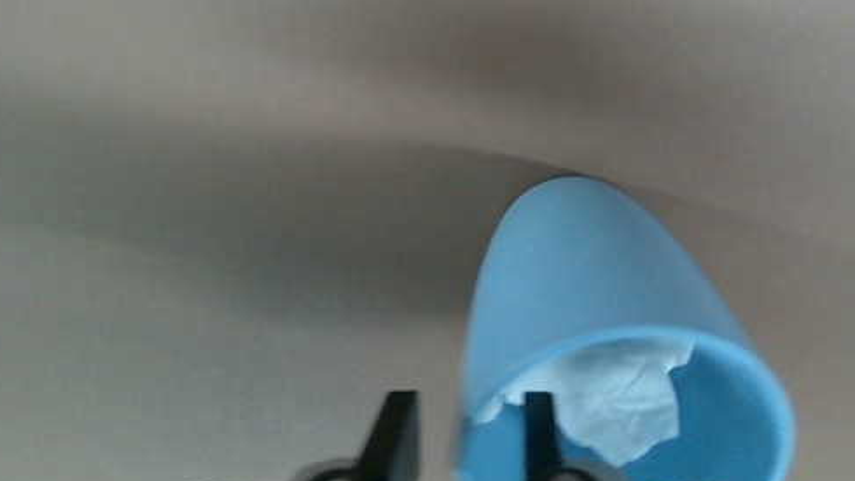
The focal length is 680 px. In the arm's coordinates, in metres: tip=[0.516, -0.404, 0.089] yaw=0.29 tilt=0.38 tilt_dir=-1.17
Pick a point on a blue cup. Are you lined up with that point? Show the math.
Blue cup: pixel (581, 271)
Spot straight below the gripper: (468, 431)
Gap right in the image ~ 0.030 m
Gap up in the image ~ 0.028 m
Image right, in the arm's axes = (cos(yaw), sin(yaw)) = (cos(0.29), sin(0.29)) = (0.958, 0.286)
Image up, in the arm's axes = (-sin(yaw), cos(yaw)) = (-0.286, 0.958)
Move = gap right * image right + gap up * image up = 0.030 * (0.958, 0.286) + 0.028 * (-0.286, 0.958) = (0.021, 0.035) m
New position = tip + move = (0.516, -0.404) + (0.021, 0.035) = (0.537, -0.369) m
Distance to move = sqrt(0.021**2 + 0.035**2) = 0.041 m
Lined up (within 0.02 m)? 0.041 >= 0.02, so no
